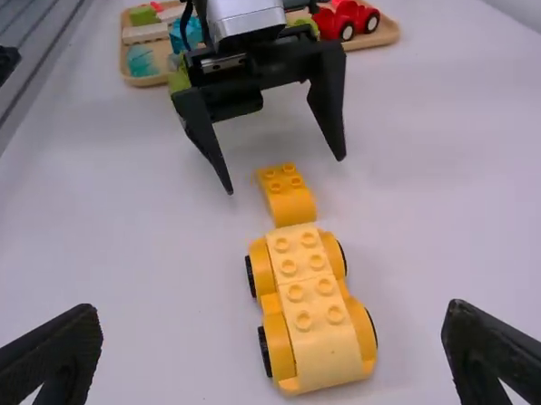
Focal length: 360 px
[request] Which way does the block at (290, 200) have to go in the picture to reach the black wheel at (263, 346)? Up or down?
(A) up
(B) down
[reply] (B)
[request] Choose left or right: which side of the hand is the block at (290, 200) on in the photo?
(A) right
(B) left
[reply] (A)
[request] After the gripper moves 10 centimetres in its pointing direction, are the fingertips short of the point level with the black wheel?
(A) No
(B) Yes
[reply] (A)
